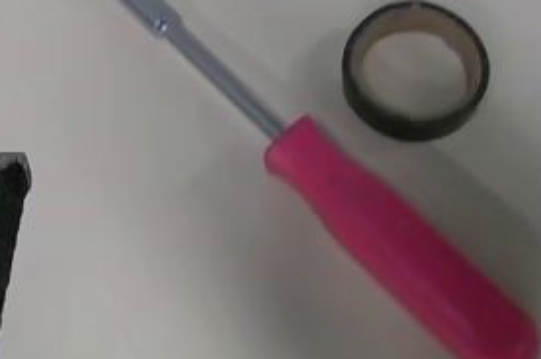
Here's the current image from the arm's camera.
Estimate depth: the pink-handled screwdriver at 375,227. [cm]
19.7 centimetres.
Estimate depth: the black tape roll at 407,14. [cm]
23.3 centimetres.
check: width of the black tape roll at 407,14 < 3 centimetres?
No.
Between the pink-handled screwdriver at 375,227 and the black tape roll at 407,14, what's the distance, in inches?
2.8 inches.
